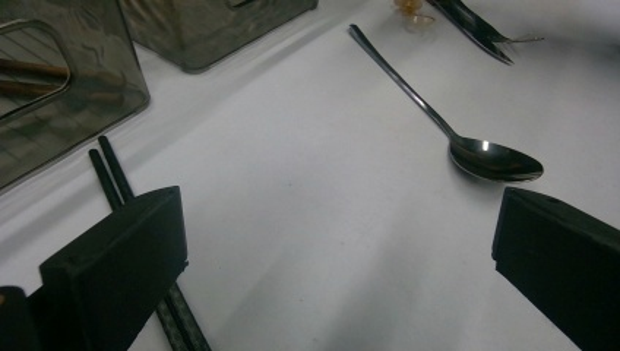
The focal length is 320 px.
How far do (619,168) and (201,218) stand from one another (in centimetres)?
25.0

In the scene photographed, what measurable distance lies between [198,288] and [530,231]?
0.374 ft

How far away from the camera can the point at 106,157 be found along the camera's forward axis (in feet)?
0.520

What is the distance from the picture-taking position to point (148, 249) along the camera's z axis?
7.2 centimetres

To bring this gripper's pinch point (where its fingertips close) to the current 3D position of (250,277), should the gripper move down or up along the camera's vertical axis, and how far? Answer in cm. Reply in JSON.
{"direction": "down", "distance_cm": 3.5}

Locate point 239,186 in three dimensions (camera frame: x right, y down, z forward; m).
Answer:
(-0.035, 0.006, 0.159)

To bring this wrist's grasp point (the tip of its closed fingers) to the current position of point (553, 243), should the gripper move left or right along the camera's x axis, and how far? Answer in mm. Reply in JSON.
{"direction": "right", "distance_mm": 41}

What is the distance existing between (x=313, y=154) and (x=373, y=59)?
112 millimetres

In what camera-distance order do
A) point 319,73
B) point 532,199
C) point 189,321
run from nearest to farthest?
point 532,199, point 189,321, point 319,73

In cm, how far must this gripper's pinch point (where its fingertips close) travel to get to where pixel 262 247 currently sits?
4.7

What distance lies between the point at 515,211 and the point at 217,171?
0.131m

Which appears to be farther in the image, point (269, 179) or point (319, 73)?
point (319, 73)

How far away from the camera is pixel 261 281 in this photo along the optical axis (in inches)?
5.15

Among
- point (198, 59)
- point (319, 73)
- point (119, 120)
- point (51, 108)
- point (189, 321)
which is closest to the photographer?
point (189, 321)

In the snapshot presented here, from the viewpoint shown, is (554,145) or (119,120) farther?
(554,145)

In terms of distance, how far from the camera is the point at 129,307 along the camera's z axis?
0.065 meters

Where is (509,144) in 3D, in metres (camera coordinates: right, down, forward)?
(0.127, -0.020, 0.201)

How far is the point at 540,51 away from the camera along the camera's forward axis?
0.282 meters

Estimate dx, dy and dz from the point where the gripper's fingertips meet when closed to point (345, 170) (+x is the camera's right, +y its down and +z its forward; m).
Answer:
(0.010, -0.010, 0.059)

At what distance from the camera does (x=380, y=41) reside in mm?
261

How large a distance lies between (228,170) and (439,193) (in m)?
0.112

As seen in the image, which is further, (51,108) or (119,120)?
(119,120)

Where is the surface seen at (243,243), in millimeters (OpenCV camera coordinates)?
(-29, 30, 140)

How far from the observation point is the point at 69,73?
14.0 centimetres

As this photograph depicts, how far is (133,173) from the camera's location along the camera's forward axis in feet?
0.512

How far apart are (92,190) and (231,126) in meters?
0.076

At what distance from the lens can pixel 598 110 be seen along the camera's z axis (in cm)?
23.5
